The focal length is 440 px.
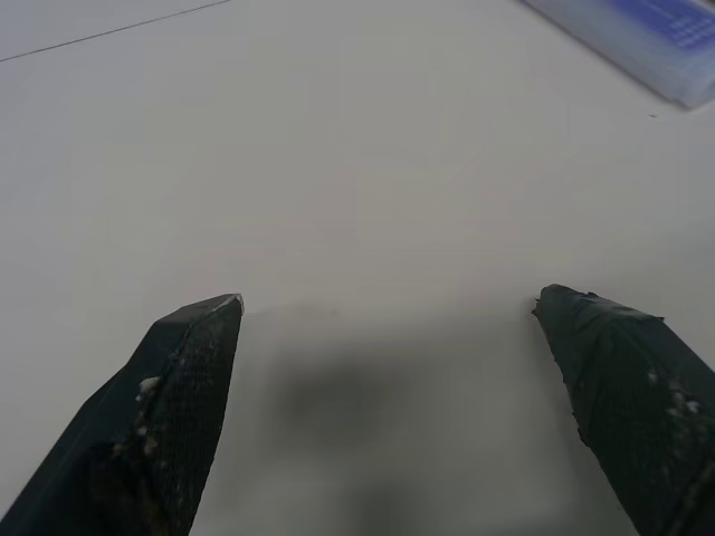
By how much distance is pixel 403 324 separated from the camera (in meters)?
0.11

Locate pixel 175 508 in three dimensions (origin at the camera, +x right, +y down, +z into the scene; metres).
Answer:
(-0.027, 0.035, 0.066)

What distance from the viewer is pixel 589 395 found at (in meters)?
0.08

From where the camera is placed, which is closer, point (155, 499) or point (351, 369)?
point (155, 499)

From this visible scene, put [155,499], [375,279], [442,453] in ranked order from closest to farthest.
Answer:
1. [155,499]
2. [442,453]
3. [375,279]

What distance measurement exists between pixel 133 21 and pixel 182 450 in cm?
21.8

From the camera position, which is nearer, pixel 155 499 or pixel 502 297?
pixel 155 499

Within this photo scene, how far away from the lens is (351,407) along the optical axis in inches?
3.93

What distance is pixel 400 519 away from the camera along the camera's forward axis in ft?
0.29

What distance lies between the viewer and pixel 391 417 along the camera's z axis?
98mm

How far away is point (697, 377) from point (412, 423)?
0.05m

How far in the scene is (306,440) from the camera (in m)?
0.10

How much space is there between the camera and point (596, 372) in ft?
0.25

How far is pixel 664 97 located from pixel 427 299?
4.03 inches

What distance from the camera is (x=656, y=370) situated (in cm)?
6.3

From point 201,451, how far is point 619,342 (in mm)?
71

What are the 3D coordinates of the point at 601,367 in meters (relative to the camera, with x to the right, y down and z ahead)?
(0.042, 0.016, 0.075)

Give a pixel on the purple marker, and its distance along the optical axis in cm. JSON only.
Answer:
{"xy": [647, 39], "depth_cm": 13.0}
